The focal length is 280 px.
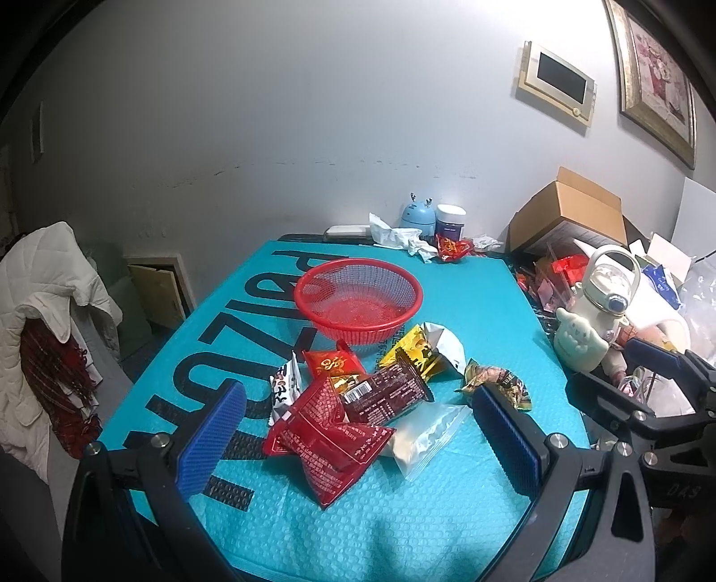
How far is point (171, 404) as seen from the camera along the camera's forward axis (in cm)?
26.6

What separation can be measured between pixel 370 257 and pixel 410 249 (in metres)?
0.090

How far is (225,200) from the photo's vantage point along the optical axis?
0.710 meters

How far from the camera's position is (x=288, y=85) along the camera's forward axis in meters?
0.510

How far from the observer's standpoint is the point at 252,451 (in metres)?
0.240

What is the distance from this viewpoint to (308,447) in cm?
19.2

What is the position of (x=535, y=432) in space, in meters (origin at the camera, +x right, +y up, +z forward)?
(0.059, -0.042, 0.069)

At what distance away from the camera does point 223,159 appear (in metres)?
0.638

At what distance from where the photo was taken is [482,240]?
1.984ft

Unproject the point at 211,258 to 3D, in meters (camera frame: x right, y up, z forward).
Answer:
(-0.492, 0.152, 0.834)

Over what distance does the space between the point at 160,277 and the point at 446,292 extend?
1007 mm

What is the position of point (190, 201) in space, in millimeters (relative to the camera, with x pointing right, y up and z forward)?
(-529, 324, 722)

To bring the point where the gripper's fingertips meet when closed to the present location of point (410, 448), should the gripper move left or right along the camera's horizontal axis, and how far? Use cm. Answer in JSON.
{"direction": "right", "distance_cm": 4.8}

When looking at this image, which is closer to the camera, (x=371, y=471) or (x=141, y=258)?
(x=371, y=471)

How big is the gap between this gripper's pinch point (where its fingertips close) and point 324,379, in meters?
0.120

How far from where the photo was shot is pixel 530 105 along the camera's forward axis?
44.1 cm

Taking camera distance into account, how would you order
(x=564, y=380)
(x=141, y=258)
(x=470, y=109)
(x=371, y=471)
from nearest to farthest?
(x=371, y=471)
(x=564, y=380)
(x=470, y=109)
(x=141, y=258)

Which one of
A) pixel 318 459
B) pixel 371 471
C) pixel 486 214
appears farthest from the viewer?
pixel 486 214

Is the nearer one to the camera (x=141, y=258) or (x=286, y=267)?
(x=286, y=267)

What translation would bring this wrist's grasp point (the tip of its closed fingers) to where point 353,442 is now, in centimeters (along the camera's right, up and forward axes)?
(-0.2, -8.2, 7.9)

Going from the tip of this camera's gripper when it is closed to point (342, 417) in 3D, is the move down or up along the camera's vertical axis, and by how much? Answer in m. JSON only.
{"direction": "down", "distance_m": 0.070}

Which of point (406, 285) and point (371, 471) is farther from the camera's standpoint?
point (406, 285)

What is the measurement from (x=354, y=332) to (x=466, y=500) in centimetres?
23.0

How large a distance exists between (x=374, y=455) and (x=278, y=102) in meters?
0.748

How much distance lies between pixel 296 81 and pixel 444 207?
49.0 cm

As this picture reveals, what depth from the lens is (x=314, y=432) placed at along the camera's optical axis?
199mm

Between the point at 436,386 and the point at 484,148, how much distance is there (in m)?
0.569
